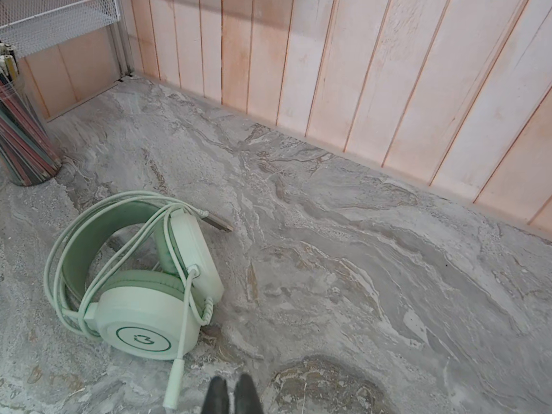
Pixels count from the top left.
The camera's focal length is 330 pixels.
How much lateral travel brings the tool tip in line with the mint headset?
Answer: Maybe 7.5 centimeters to the left.
